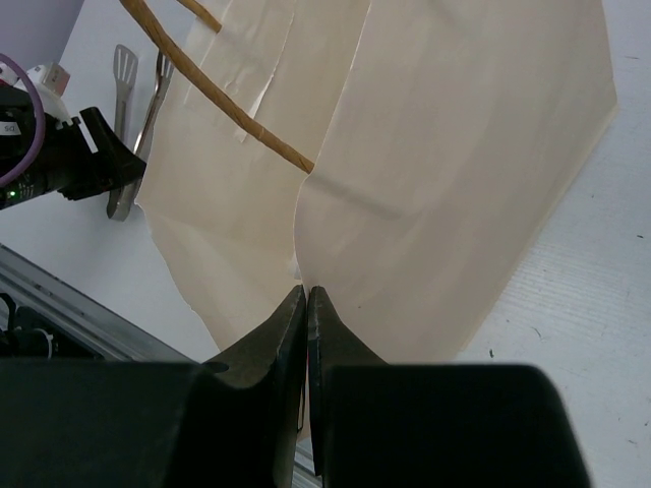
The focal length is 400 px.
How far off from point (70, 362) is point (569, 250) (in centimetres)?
41.6

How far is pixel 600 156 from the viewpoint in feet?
1.215

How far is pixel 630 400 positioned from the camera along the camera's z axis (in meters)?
0.333

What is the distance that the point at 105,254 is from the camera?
1.932 feet

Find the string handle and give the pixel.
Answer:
[230,107]

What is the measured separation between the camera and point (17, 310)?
24.65 inches

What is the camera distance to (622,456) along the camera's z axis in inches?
12.94

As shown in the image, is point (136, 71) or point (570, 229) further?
point (136, 71)

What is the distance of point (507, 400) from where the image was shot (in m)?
0.033

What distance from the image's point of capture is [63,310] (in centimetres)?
60.2

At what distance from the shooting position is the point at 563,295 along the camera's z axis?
364mm

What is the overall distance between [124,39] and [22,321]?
0.486 meters

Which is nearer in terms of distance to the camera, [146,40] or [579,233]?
[579,233]

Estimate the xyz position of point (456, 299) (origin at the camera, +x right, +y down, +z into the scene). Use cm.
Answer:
(12.3, 4.7, 37.6)

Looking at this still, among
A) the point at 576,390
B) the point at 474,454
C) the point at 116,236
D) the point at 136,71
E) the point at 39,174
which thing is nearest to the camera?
the point at 474,454

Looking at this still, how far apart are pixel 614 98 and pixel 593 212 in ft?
0.359

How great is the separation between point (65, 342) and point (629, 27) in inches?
30.92

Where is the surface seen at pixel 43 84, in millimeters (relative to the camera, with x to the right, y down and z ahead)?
(-319, -187, 445)
